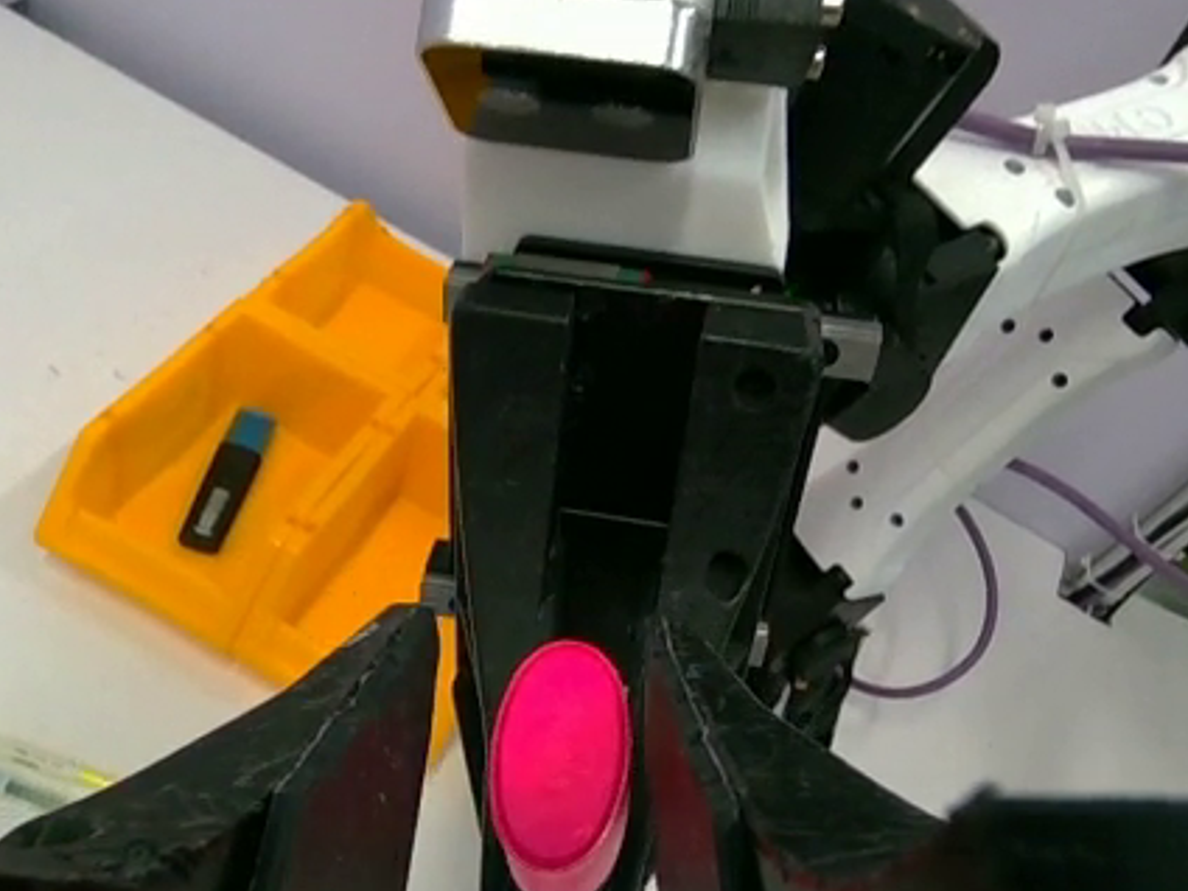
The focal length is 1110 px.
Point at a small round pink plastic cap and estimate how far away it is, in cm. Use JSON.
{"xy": [561, 746], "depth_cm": 11.7}
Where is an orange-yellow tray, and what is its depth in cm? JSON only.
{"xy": [332, 346], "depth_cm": 66.1}
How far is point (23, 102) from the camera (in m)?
0.82
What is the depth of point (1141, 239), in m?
0.39
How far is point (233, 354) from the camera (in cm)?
66.0
